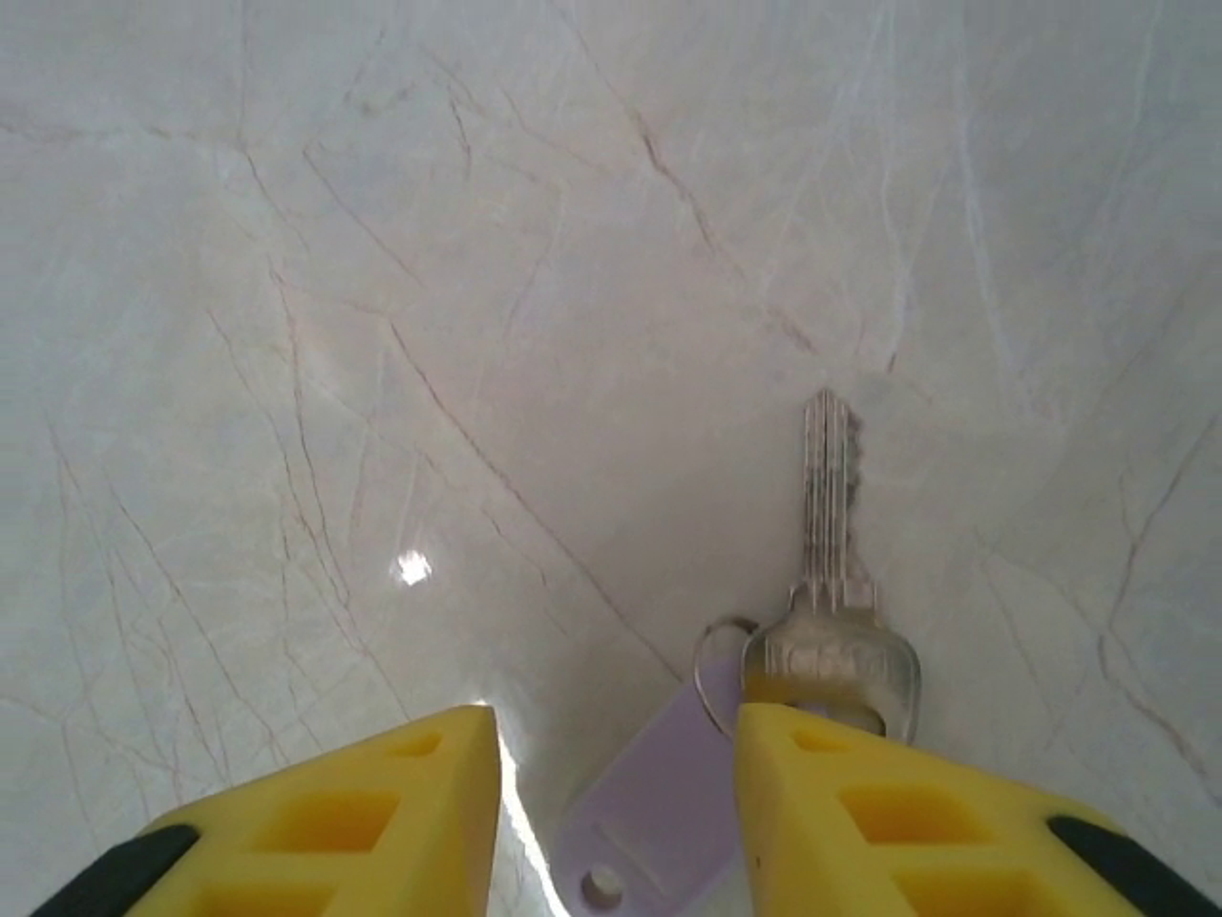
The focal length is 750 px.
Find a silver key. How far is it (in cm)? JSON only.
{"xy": [833, 554], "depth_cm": 10.8}
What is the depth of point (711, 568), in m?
0.112
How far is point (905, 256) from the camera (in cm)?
11.1
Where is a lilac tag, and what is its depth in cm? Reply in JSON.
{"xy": [659, 805], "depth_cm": 10.9}
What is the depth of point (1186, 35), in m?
0.105
